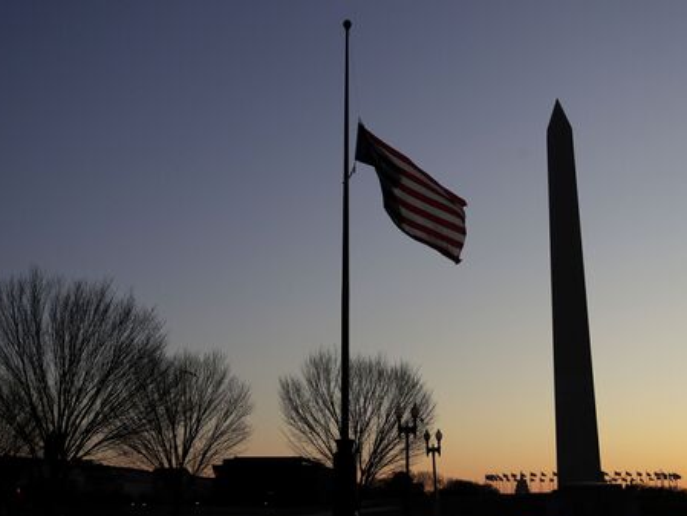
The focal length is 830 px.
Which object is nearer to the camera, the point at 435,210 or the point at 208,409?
the point at 435,210

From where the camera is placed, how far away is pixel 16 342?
32904 mm

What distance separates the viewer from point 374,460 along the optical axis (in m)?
55.0

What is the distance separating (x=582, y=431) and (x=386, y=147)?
9111mm

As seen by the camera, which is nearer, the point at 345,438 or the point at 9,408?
the point at 345,438

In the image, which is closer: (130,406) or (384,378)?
(130,406)

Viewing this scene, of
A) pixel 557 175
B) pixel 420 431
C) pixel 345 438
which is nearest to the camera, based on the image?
pixel 345 438

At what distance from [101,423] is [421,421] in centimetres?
3082

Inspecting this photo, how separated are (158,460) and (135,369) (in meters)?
16.2

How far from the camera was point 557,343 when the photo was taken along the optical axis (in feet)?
69.6

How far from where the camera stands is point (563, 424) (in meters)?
20.8

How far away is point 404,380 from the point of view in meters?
57.5

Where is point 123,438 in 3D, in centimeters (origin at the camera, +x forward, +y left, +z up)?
(3624, 949, -778)

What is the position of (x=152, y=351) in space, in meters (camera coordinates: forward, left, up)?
(36.83, 8.38, -4.09)

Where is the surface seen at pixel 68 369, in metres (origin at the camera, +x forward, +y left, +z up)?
(32.46, 10.61, -4.30)

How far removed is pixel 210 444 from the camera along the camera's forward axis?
51397 millimetres

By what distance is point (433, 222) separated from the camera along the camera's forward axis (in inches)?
691

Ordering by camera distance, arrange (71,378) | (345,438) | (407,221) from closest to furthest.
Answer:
1. (345,438)
2. (407,221)
3. (71,378)

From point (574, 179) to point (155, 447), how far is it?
34.7m

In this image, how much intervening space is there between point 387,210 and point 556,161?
8.05 metres

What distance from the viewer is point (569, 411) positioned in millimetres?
20728

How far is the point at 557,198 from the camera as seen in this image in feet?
73.4

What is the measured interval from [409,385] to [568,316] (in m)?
37.6
